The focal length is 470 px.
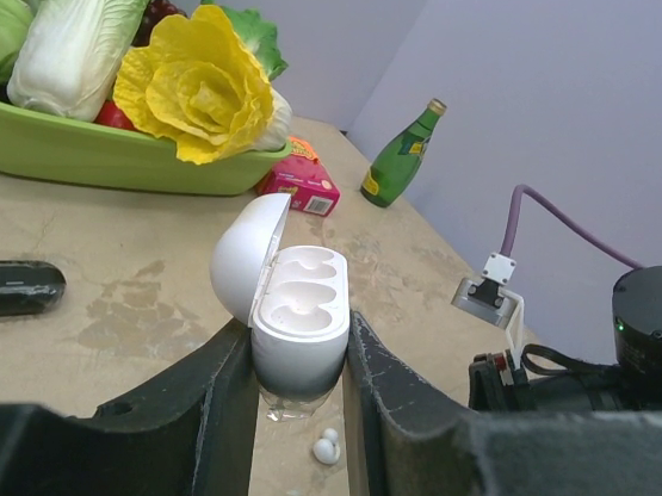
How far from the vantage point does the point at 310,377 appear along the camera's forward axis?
0.11 metres

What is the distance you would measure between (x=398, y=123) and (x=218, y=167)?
1.728ft

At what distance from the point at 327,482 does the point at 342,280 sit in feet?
0.88

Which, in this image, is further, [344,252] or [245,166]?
[344,252]

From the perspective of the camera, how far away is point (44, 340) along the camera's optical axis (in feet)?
1.02

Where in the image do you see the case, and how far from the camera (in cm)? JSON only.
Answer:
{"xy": [298, 327], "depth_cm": 10.8}

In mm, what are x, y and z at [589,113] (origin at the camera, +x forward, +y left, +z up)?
(685, -383, 199)

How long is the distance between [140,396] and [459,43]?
886 millimetres

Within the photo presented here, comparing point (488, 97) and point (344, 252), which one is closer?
point (344, 252)

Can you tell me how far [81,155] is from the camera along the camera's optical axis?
405 millimetres

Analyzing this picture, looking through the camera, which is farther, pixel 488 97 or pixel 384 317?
pixel 488 97

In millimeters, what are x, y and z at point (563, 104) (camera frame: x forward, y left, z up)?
(710, -357, 220)

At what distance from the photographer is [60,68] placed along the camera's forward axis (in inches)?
14.16

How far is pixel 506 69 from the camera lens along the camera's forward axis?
2.526 feet

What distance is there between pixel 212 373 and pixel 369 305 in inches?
18.11

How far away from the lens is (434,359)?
1.736 ft

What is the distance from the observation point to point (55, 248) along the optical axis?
372mm

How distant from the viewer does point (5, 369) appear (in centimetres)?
28.5
